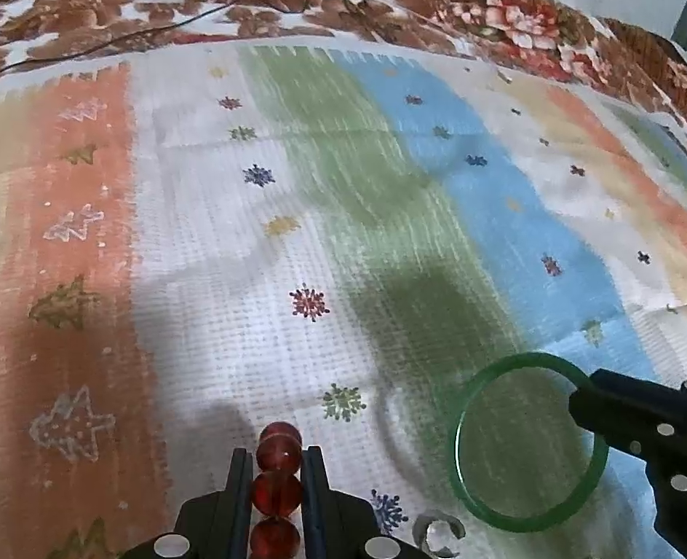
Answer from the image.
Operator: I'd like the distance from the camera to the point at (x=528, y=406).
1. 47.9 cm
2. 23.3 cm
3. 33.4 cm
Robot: 2
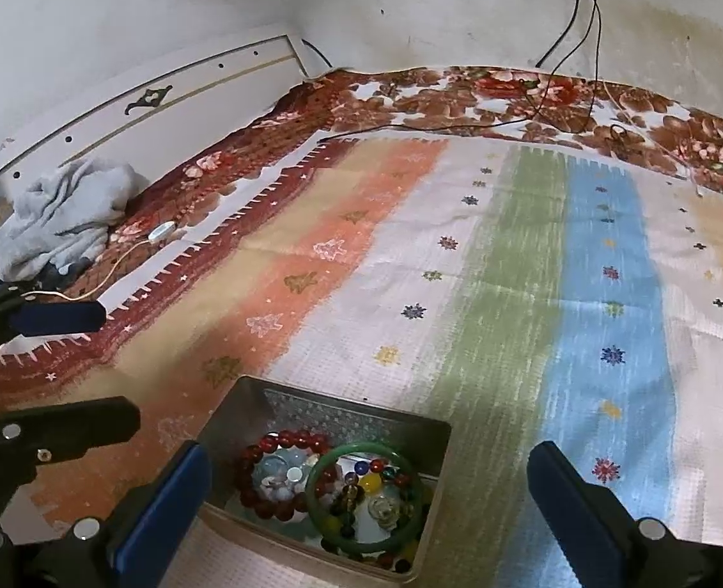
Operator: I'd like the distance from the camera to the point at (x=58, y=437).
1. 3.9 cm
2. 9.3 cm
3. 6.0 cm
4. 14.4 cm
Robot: 2
